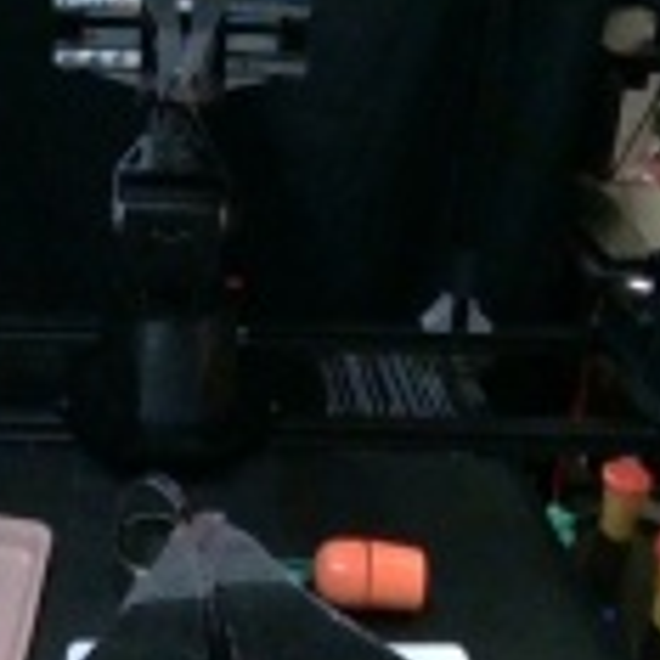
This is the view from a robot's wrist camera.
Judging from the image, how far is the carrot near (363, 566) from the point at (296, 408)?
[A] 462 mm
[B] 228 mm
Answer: B
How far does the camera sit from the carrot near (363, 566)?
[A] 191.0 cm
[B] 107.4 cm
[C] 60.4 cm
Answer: C
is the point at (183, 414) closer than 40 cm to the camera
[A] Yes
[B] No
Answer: B
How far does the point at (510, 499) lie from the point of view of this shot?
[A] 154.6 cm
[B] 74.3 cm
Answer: B
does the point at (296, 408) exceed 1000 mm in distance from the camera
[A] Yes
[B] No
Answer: B
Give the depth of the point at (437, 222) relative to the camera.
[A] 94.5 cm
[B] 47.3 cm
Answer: A
